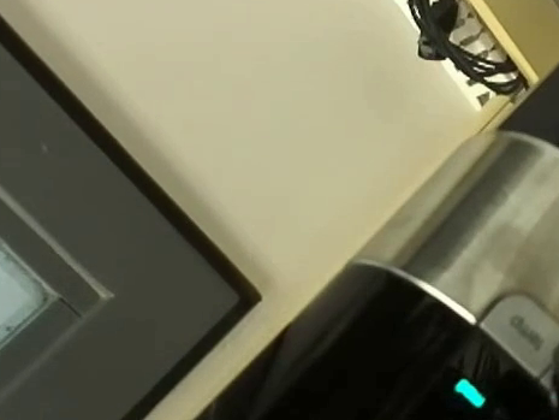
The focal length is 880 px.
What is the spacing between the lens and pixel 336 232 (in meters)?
0.55

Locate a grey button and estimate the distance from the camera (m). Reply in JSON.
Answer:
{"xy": [519, 327], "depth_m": 0.166}

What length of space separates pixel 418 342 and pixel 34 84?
0.38 meters

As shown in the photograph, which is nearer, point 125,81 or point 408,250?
point 408,250

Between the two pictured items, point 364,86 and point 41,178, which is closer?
point 41,178

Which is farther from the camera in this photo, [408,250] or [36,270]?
[36,270]

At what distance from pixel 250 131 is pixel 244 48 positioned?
48 mm

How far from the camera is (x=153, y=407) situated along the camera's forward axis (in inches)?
19.89

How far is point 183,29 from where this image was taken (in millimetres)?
532

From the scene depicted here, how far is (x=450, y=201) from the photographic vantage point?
0.633 ft

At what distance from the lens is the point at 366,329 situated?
17.4 centimetres

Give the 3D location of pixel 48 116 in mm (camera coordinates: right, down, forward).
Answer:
(-117, -48, 503)

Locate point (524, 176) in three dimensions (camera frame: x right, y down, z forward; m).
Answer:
(0.054, -0.008, 0.191)

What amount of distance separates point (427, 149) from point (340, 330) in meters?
0.41

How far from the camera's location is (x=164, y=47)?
1.734 feet

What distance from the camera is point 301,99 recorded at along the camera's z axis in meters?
0.55

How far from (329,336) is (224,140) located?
1.206 ft

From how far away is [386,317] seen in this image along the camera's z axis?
6.86 inches
